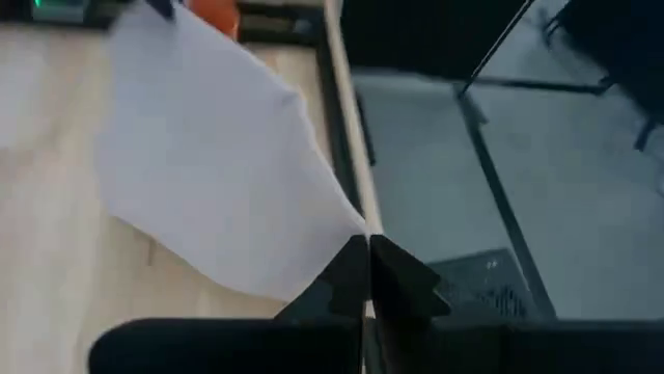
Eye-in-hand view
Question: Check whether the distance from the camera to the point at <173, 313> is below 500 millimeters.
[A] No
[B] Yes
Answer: B

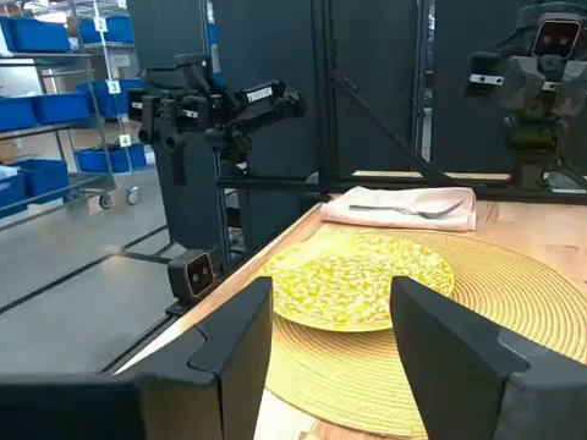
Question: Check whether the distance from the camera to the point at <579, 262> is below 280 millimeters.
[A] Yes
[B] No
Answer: B

